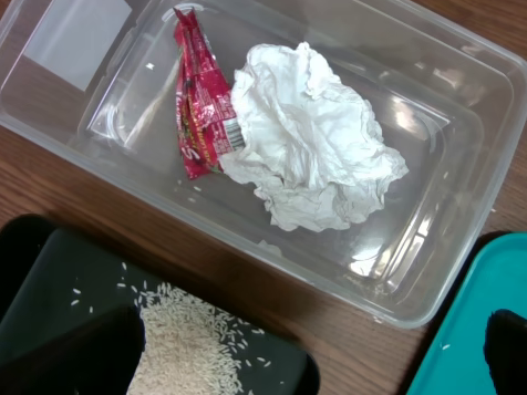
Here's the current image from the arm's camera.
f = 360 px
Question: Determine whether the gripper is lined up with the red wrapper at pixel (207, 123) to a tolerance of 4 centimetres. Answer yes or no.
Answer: no

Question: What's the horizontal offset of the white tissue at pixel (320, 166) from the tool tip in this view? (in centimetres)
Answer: 0.4 right

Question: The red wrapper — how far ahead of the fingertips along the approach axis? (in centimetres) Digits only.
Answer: 22.2

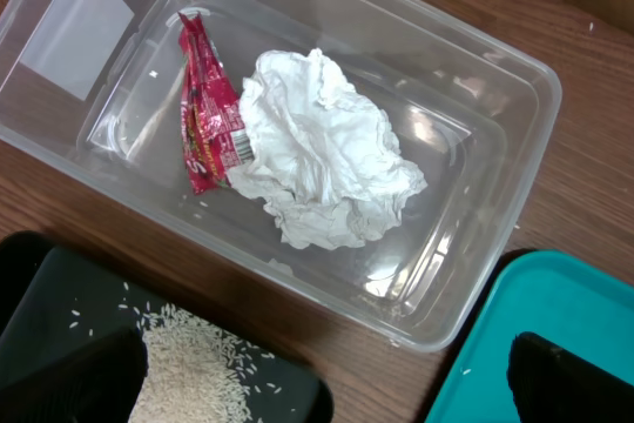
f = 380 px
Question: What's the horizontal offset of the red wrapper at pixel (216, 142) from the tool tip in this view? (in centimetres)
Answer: 8.7 left

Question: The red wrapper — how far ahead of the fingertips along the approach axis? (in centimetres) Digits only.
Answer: 21.9

